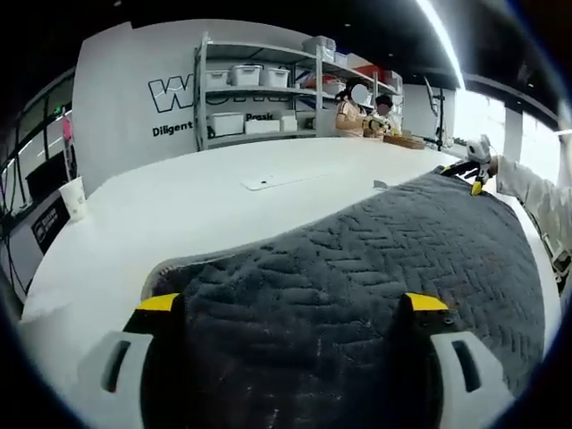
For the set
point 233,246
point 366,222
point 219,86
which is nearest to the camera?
point 233,246

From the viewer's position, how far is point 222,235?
183 mm

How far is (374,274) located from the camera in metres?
0.130

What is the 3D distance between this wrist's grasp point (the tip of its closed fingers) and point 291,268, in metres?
0.018

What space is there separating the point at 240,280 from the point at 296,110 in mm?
3100

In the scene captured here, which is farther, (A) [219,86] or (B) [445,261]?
(A) [219,86]

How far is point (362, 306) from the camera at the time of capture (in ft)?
0.346

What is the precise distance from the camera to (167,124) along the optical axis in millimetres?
1780

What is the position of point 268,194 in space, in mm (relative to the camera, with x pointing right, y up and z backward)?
(-31, 30, -276)

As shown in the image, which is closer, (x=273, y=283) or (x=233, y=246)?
(x=273, y=283)

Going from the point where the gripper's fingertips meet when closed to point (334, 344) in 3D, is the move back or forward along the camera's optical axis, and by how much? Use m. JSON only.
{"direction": "back", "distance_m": 0.041}

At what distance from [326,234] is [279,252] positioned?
0.169 feet

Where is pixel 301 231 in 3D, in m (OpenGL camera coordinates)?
(0.012, -0.016, -0.184)

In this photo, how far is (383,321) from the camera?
0.093 meters

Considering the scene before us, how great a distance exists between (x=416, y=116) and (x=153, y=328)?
240.60 inches

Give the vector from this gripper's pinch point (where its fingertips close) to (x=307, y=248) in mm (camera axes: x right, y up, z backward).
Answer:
(18, 22, -37)

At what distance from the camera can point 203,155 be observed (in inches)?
24.49

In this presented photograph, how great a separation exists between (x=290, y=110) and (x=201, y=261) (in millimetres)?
2851

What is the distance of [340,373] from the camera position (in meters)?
0.067

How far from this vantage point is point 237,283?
0.405ft

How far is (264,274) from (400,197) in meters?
0.249

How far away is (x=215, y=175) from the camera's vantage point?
380 millimetres

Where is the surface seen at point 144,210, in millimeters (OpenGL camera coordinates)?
(-233, 7, -239)

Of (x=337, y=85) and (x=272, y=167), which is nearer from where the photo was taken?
(x=272, y=167)

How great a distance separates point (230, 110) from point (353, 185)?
248.8 centimetres

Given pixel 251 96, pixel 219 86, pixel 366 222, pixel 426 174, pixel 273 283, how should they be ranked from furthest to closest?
1. pixel 251 96
2. pixel 219 86
3. pixel 426 174
4. pixel 366 222
5. pixel 273 283

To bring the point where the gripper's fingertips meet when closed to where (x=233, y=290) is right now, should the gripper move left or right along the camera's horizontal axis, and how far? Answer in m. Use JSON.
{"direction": "left", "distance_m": 0.035}
